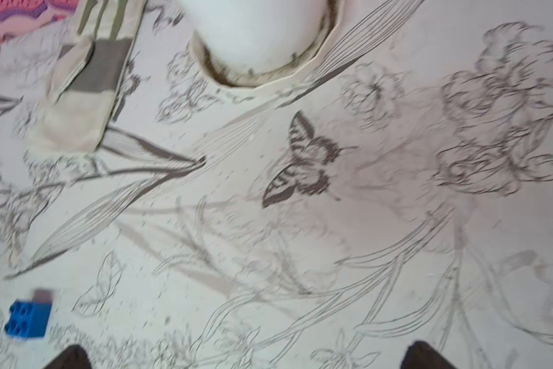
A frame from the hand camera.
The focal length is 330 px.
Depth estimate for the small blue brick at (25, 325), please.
~12.6 inches.
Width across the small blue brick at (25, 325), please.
~1.5 inches.
